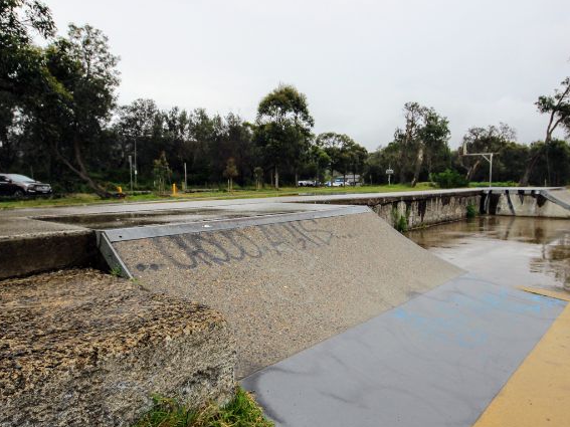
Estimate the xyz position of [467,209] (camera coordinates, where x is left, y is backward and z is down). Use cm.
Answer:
(-782, -1636, -16)

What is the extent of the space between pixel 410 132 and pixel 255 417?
48613 millimetres

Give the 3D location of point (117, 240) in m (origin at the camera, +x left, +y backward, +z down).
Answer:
(1.41, -3.18, 0.23)

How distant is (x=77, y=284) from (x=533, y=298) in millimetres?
5213

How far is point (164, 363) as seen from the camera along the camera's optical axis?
1.67 meters

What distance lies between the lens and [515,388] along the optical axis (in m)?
2.73

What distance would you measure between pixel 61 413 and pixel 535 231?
543 inches

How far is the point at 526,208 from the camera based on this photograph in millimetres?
17024

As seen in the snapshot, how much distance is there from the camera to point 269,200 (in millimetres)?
10178

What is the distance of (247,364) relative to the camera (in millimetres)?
2714

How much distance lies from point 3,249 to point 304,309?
242 centimetres

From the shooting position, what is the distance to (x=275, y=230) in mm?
4617

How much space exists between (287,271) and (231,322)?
110 cm

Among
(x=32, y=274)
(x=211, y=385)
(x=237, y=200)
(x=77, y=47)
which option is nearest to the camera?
(x=211, y=385)

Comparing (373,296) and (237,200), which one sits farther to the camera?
(237,200)

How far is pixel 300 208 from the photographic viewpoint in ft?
21.9

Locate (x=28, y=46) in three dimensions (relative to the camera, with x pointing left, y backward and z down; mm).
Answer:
(9352, -13944, -6067)

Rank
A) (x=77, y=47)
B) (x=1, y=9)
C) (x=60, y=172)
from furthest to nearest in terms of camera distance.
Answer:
(x=60, y=172) → (x=77, y=47) → (x=1, y=9)

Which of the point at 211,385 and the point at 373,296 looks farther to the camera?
the point at 373,296

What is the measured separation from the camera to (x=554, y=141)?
171 ft

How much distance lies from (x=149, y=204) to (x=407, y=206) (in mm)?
7578

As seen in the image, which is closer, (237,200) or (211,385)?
(211,385)

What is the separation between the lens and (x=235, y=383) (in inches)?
80.6
